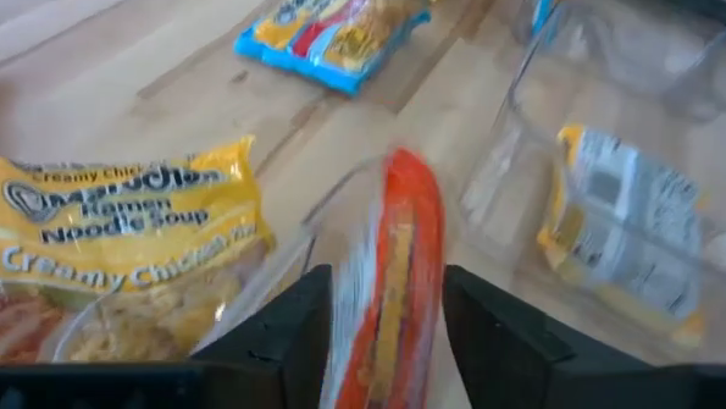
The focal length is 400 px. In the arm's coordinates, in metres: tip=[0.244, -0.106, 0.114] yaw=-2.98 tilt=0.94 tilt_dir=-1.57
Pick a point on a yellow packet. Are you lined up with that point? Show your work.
Yellow packet: pixel (605, 261)
Where the gripper would land, going straight down: (320, 371)
Gap right in the picture ≈ 0.175 m
Gap up in the picture ≈ 0.067 m
Picture right, in the arm's axes = (cos(yaw), sin(yaw)) = (cos(-2.98), sin(-2.98)) = (-0.987, -0.161)
Picture up, in the arm's axes = (-sin(yaw), cos(yaw)) = (0.161, -0.987)
Move = gap right × picture right + gap up × picture up = 0.175 × (-0.987, -0.161) + 0.067 × (0.161, -0.987) = (-0.162, -0.094) m
Goal = tip + move = (0.244, -0.106) + (-0.162, -0.094) = (0.082, -0.200) m
Distance to move = √((-0.162)² + (-0.094)²) = 0.187 m
Lined up (within 0.02 m)? 0.187 ≥ 0.02, so no
